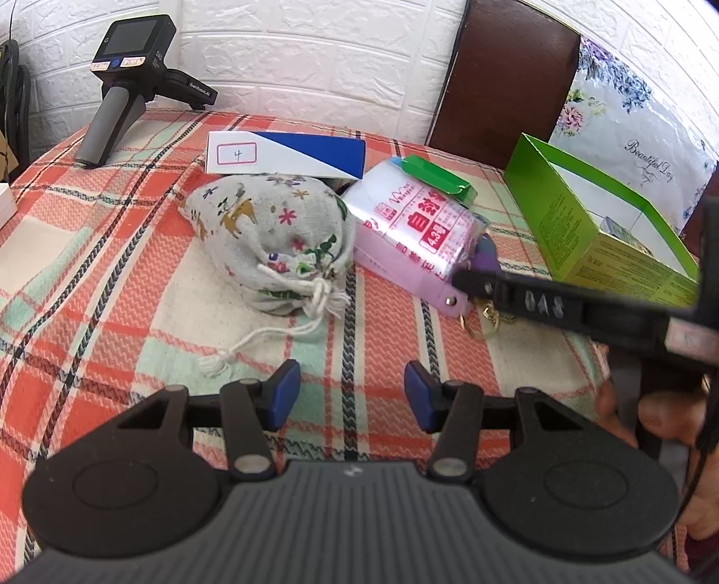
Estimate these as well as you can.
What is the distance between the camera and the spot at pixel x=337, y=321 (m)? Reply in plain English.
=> The estimated depth of the spot at pixel x=337, y=321 from the camera is 0.189 m.
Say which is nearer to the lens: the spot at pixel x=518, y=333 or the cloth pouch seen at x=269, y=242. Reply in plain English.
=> Between the spot at pixel x=518, y=333 and the cloth pouch seen at x=269, y=242, the lens is nearest to the cloth pouch seen at x=269, y=242.
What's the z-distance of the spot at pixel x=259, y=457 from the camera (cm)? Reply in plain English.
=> The distance between the lens and the spot at pixel x=259, y=457 is 6.3 cm.
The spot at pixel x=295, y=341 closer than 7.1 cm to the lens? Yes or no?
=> no
